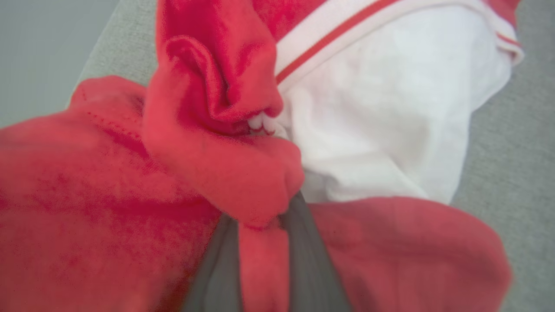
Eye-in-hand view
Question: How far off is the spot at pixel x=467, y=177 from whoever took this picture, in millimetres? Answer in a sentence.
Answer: Seen from the camera, the spot at pixel x=467, y=177 lies at a depth of 105 millimetres.

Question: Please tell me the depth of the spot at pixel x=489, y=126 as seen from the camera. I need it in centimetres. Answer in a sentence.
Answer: Relative to the camera, the spot at pixel x=489, y=126 sits at a depth of 10.6 centimetres.

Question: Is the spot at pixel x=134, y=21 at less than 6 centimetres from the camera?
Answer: no

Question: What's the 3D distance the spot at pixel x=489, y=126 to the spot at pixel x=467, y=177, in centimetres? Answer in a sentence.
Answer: Measured point to point, the spot at pixel x=489, y=126 and the spot at pixel x=467, y=177 are 3.1 centimetres apart.

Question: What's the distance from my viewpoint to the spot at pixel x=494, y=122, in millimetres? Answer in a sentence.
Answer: Seen from the camera, the spot at pixel x=494, y=122 lies at a depth of 106 millimetres.

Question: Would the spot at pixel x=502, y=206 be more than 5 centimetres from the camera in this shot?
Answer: yes

